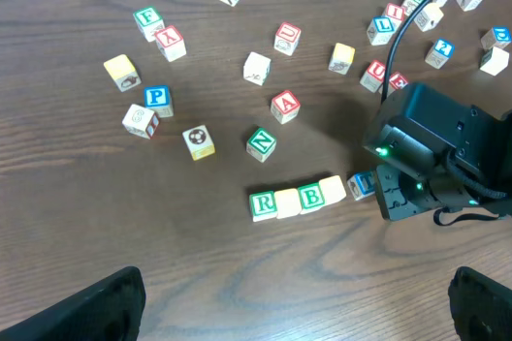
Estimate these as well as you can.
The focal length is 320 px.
- For an observer opposite the camera and looking at it, does the pale yellow-faced cube near x=118, y=66 appear to the left of the pale yellow cube near x=286, y=197?
- no
- If I stand where the camera is, which way do I move my hand to go from the pale yellow cube near x=286, y=197 to the pale yellow-faced cube near x=118, y=66, left or right?
- left
